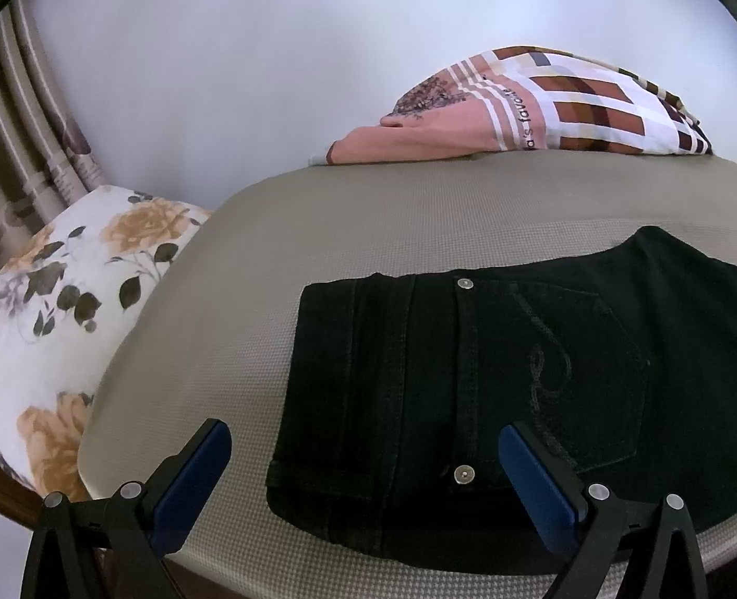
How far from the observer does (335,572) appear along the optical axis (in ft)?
0.406

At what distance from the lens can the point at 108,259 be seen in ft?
1.312

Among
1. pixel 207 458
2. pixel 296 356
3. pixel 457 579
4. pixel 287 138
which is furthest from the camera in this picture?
pixel 287 138

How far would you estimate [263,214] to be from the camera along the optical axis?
46.7 cm

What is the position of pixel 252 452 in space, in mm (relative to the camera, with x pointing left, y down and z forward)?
(80, 103, 191)

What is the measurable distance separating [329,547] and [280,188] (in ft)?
1.756

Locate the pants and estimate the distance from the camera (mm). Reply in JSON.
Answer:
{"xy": [493, 382], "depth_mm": 154}

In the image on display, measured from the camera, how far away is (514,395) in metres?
0.148

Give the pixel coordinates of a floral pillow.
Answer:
(49, 330)

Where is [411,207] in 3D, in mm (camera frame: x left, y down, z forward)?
(-49, -107, 359)

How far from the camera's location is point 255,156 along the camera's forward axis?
26.22 inches

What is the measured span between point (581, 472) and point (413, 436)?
0.090 metres

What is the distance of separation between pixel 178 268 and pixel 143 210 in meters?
0.210

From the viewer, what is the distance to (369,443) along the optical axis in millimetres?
147

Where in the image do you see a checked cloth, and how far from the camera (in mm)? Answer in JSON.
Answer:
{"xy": [545, 111], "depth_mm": 337}

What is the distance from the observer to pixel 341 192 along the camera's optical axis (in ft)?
1.447

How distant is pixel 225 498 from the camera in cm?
16.8

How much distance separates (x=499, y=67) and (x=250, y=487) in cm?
67.5

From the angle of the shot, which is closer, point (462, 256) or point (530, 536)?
point (530, 536)

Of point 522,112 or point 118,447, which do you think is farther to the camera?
point 522,112
